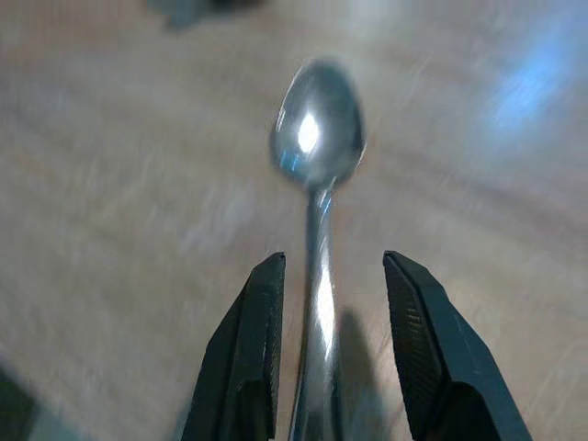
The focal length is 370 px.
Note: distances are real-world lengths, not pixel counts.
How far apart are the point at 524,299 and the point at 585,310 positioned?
0.061 ft

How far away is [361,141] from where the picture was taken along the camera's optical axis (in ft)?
0.488

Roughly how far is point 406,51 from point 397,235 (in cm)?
11.1

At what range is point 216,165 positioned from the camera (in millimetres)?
151

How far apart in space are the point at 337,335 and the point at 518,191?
0.094m

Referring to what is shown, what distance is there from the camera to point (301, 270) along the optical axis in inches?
5.02

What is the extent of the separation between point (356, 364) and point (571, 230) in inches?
3.77

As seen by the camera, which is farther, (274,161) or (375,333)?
(274,161)

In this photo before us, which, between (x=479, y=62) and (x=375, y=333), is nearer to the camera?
(x=375, y=333)

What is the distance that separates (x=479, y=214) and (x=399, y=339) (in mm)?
73

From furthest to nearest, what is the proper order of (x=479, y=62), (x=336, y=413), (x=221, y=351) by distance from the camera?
1. (x=479, y=62)
2. (x=336, y=413)
3. (x=221, y=351)

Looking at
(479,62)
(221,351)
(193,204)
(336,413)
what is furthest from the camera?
(479,62)

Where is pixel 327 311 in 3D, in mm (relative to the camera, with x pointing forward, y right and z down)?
(118, 11, 31)

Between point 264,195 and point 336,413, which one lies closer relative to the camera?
point 336,413

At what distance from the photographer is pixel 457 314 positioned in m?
0.078

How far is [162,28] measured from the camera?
0.202 meters

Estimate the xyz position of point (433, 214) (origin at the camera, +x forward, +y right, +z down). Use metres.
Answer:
(0.139, 0.052, 0.000)

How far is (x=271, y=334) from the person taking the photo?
0.074 m

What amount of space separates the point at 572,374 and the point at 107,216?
0.162 meters

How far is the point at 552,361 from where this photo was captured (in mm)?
112

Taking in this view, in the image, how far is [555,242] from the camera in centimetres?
13.3

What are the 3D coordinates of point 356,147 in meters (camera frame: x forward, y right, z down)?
(0.143, 0.024, -0.026)

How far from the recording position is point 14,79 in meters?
0.175
